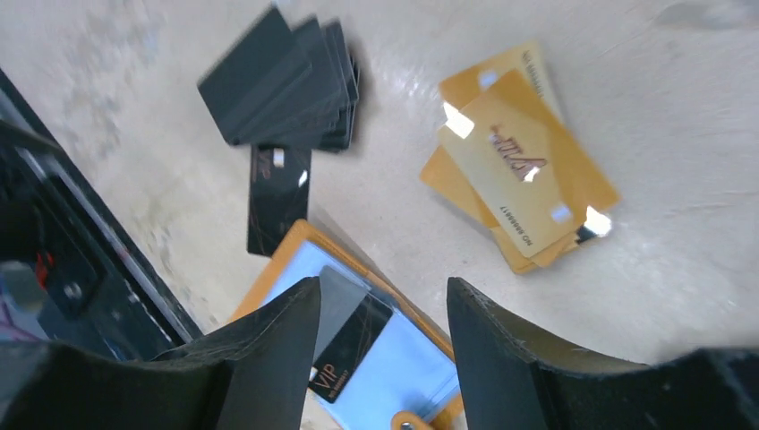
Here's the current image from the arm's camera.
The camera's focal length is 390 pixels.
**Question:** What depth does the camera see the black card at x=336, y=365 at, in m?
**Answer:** 0.260 m

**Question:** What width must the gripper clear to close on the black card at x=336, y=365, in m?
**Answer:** 0.023 m

